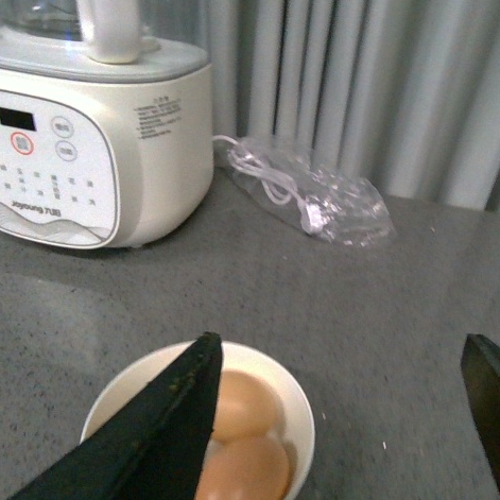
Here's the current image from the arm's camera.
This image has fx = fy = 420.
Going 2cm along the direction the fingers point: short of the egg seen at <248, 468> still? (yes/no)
yes
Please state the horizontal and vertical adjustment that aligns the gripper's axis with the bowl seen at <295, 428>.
1.2cm to the left / 14.0cm down
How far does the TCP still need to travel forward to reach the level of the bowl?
8.2cm
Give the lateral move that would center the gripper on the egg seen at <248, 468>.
3.5cm to the left
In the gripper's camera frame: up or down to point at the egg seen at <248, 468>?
down
